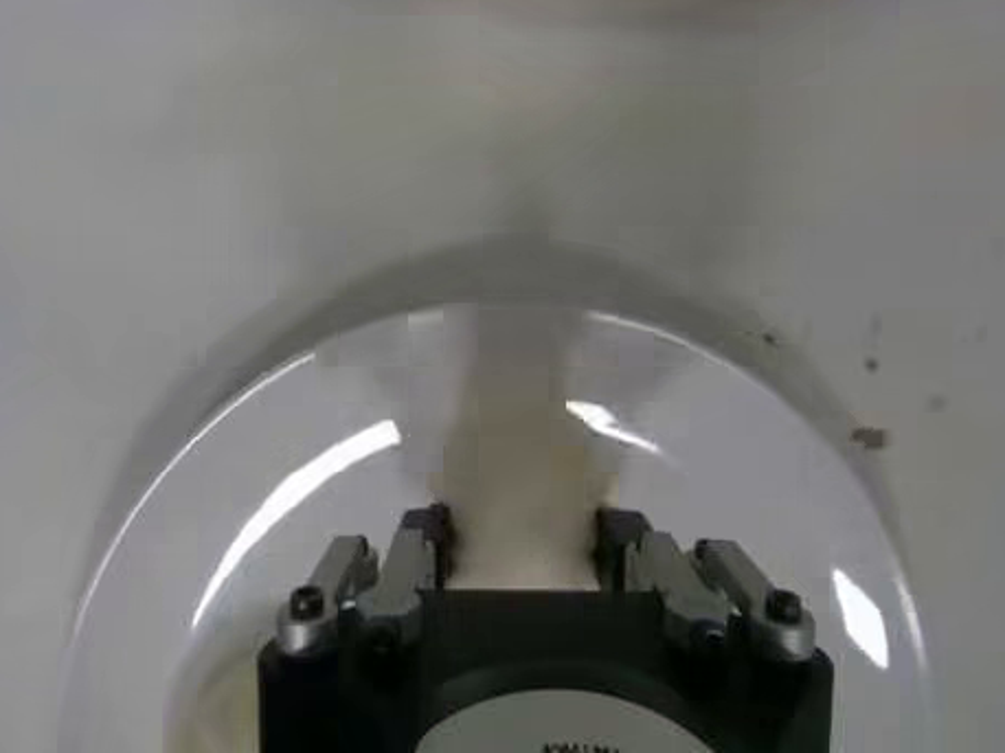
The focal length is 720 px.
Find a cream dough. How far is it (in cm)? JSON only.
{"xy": [521, 495], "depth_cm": 27.8}
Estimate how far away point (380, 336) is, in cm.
25.8
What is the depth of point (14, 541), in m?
0.27
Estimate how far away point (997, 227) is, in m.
0.30
